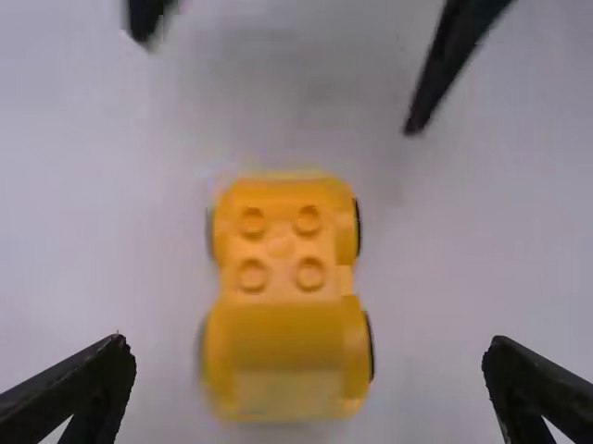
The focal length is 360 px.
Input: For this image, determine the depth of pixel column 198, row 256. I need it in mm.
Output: 172 mm
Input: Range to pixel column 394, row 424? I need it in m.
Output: 0.143 m
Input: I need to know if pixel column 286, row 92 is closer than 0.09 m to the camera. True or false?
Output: False
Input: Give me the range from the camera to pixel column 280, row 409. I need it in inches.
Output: 4.8 in
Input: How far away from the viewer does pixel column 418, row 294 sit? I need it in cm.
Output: 16.4 cm
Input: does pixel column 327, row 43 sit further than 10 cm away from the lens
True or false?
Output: True
